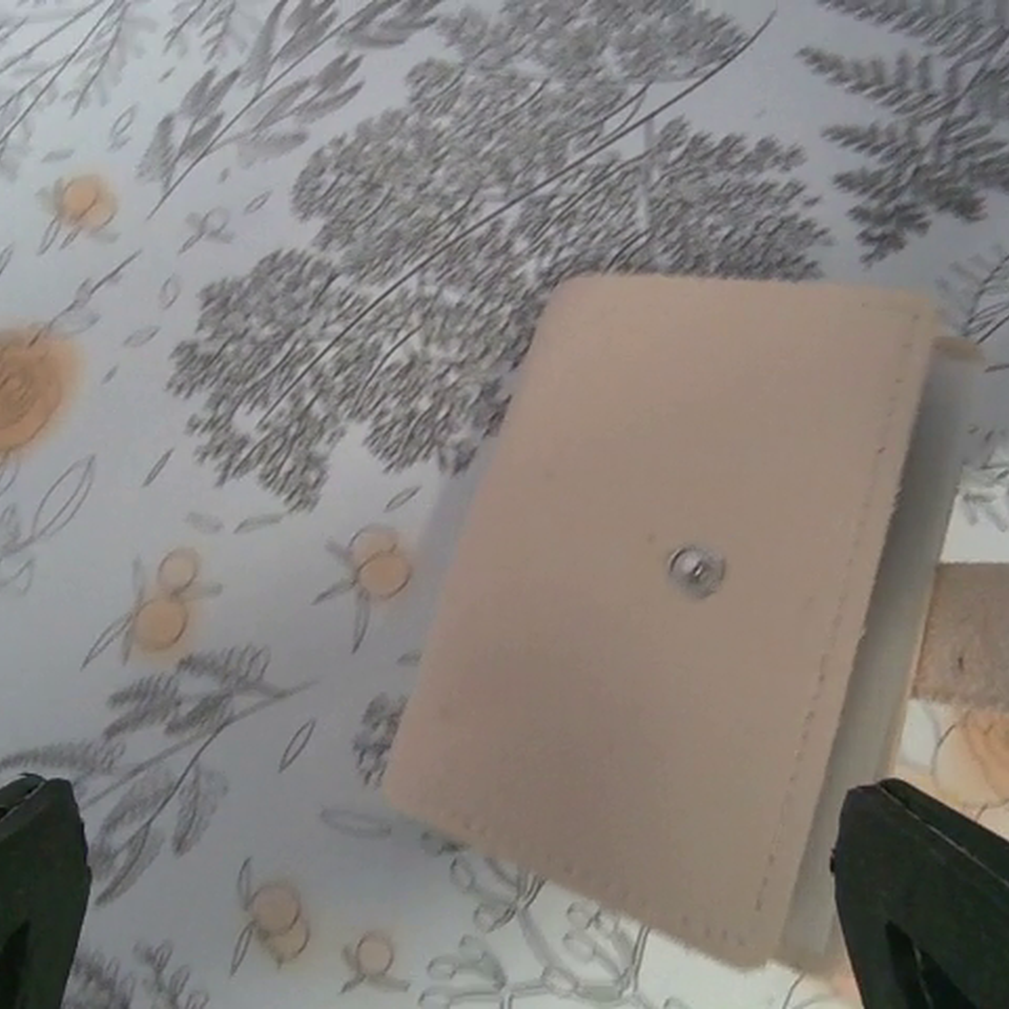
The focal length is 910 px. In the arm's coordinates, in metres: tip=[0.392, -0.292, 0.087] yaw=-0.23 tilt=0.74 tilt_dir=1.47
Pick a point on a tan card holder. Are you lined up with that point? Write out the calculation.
Tan card holder: pixel (711, 516)
Going straight down, the gripper lands at: (505, 812)
Offset right in the picture ~ 0.035 m
Offset up in the picture ~ 0.046 m
Picture right, in the arm's axes = (cos(yaw), sin(yaw)) = (cos(-0.23), sin(-0.23)) = (0.974, -0.228)
Picture up, in the arm's axes = (-sin(yaw), cos(yaw)) = (0.228, 0.974)
Move = offset right * picture right + offset up * picture up = 0.035 * (0.974, -0.228) + 0.046 * (0.228, 0.974) = (0.045, 0.037) m
Target = tip + move = (0.392, -0.292) + (0.045, 0.037) = (0.437, -0.255) m
Distance to move = sqrt(0.045**2 + 0.037**2) = 0.058 m
Lined up (within 0.02 m)? 0.058 >= 0.02, so no
